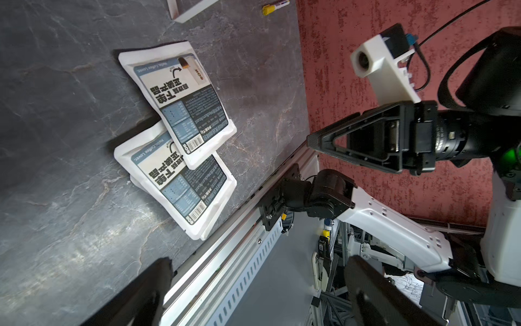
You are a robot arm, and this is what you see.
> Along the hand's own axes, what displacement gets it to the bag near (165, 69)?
0.100 meters left; 0.082 meters up; 0.156 meters forward
